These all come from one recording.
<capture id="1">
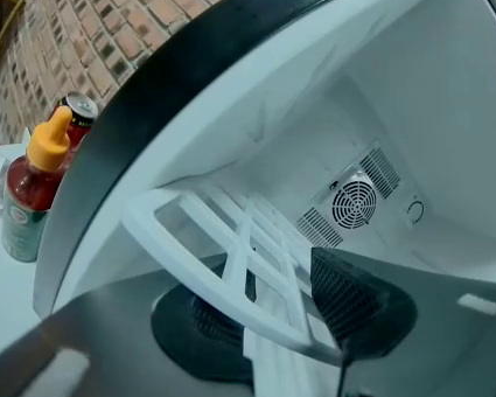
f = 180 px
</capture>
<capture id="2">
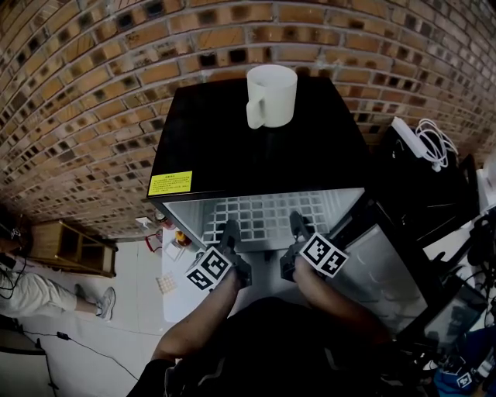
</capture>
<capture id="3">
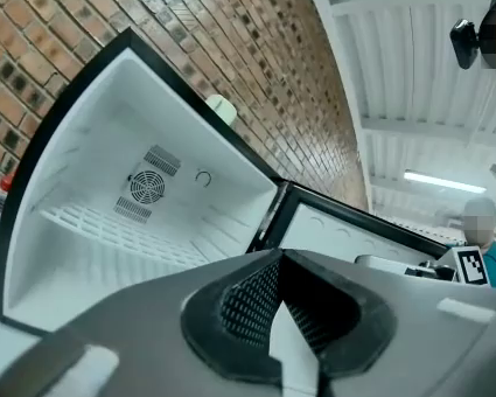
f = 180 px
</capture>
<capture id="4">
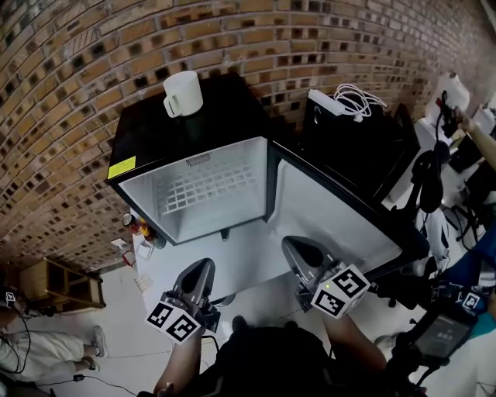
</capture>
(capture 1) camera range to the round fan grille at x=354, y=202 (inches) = 9.7
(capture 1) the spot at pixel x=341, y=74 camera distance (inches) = 7.7
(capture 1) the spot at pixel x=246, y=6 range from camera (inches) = 1.3
